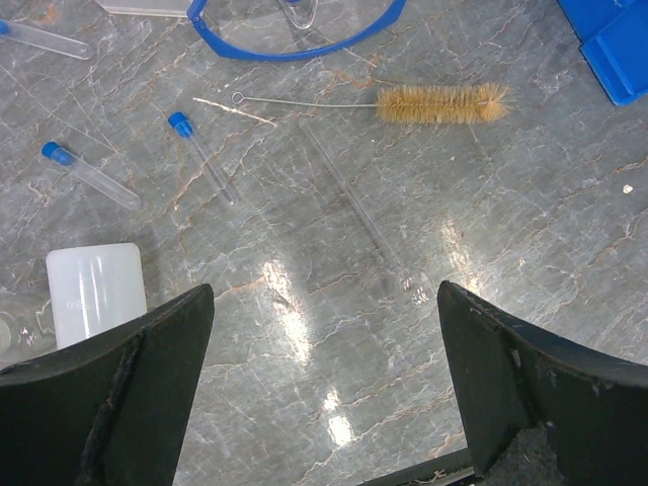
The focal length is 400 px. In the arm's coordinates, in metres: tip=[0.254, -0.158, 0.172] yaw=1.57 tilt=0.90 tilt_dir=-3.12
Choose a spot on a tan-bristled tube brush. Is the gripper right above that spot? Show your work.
Tan-bristled tube brush: pixel (480, 103)
Going straight down, the gripper lands at: (335, 273)
Offset right in the picture ≈ 0.106 m
Offset up in the picture ≈ 0.121 m
Picture right, in the arm's axes = (cos(yaw), sin(yaw)) = (cos(1.57), sin(1.57)) = (0.001, 1.000)
Picture up, in the arm's axes = (-sin(yaw), cos(yaw)) = (-1.000, 0.001)
Move = offset right × picture right + offset up × picture up = 0.106 × (0.001, 1.000) + 0.121 × (-1.000, 0.001) = (-0.121, 0.106) m
Goal = tip + move = (0.254, -0.158) + (-0.121, 0.106) = (0.133, -0.052) m
Length of the move = √((-0.121)² + 0.106²) = 0.161 m
Lined up (within 0.02 m)? 0.161 ≥ 0.02, so no
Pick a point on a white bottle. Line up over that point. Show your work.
White bottle: pixel (95, 280)
Going straight down, the gripper lands at: (335, 273)
Offset right in the picture ≈ -0.164 m
Offset up in the picture ≈ -0.002 m
Picture right, in the arm's axes = (cos(yaw), sin(yaw)) = (cos(1.57), sin(1.57)) = (0.001, 1.000)
Picture up, in the arm's axes = (-sin(yaw), cos(yaw)) = (-1.000, 0.001)
Move = offset right × picture right + offset up × picture up = -0.164 × (0.001, 1.000) + (-0.002) × (-1.000, 0.001) = (0.002, -0.164) m
Goal = tip + move = (0.254, -0.158) + (0.002, -0.164) = (0.256, -0.322) m
Length of the move = √(0.002² + (-0.164)²) = 0.164 m
Lined up already (within 0.02 m)? 0.164 ≥ 0.02, so no
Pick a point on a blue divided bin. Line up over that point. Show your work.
Blue divided bin: pixel (611, 27)
Going straight down, the gripper lands at: (335, 273)
Offset right in the picture ≈ 0.193 m
Offset up in the picture ≈ 0.169 m
Picture right, in the arm's axes = (cos(yaw), sin(yaw)) = (cos(1.57), sin(1.57)) = (0.001, 1.000)
Picture up, in the arm's axes = (-sin(yaw), cos(yaw)) = (-1.000, 0.001)
Move = offset right × picture right + offset up × picture up = 0.193 × (0.001, 1.000) + 0.169 × (-1.000, 0.001) = (-0.169, 0.193) m
Goal = tip + move = (0.254, -0.158) + (-0.169, 0.193) = (0.085, 0.035) m
Length of the move = √((-0.169)² + 0.193²) = 0.257 m
Lined up already (within 0.02 m)? 0.257 ≥ 0.02, so no
